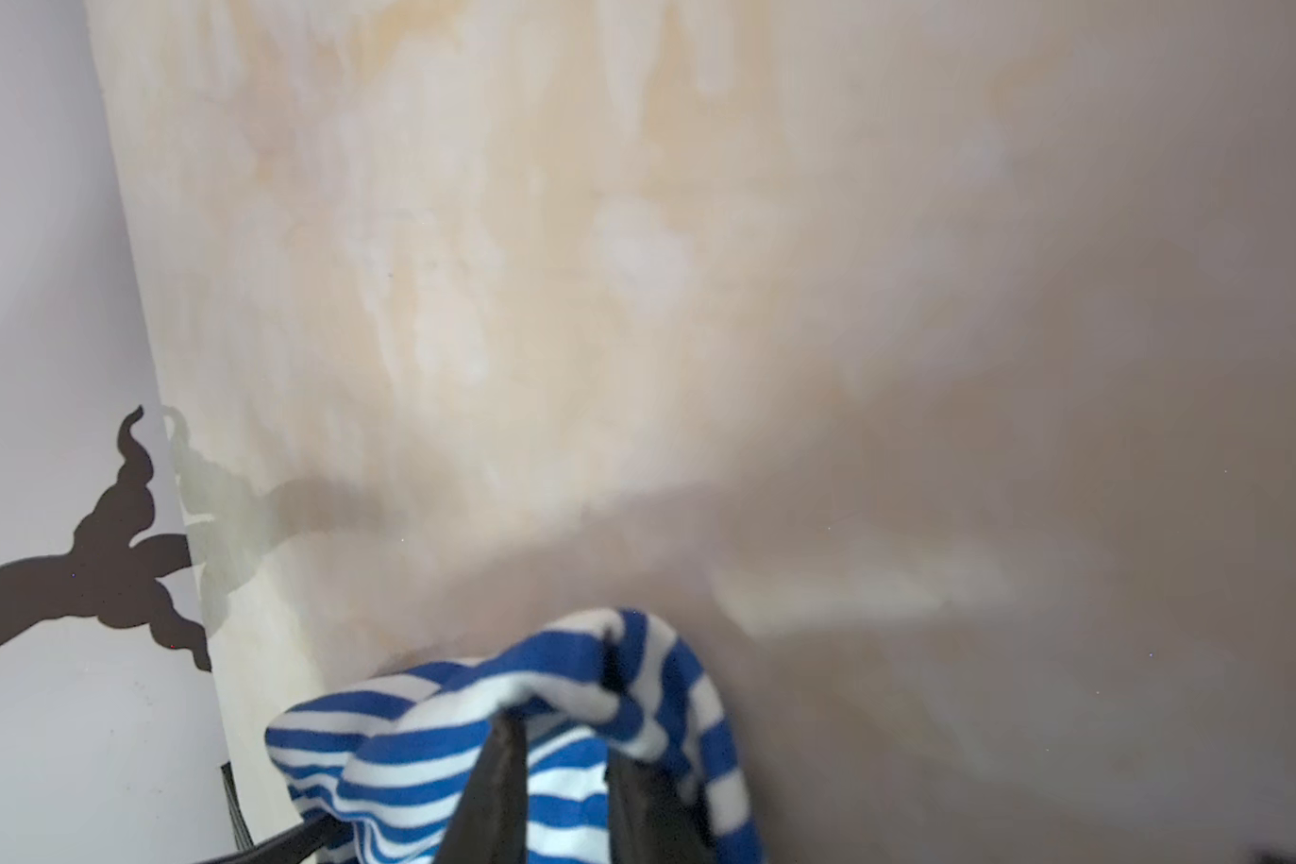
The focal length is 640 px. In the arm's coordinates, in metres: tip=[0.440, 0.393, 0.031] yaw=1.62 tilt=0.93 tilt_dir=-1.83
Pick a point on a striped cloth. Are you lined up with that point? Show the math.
Striped cloth: pixel (373, 752)
Spot straight below the gripper: (561, 749)
Offset right in the image ≈ -0.047 m
Offset up in the image ≈ -0.026 m
Image right, in the arm's axes = (cos(yaw), sin(yaw)) = (cos(1.62), sin(1.62)) = (-0.049, 0.999)
Image up, in the arm's axes = (-sin(yaw), cos(yaw)) = (-0.999, -0.049)
Move = offset right · image right + offset up · image up = -0.047 · (-0.049, 0.999) + (-0.026) · (-0.999, -0.049) = (0.028, -0.046) m
Target = tip + move = (0.440, 0.393) + (0.028, -0.046) = (0.468, 0.347) m
Distance to move = √(0.028² + (-0.046)²) = 0.054 m
Lined up (within 0.02 m)? 0.054 ≥ 0.02, so no
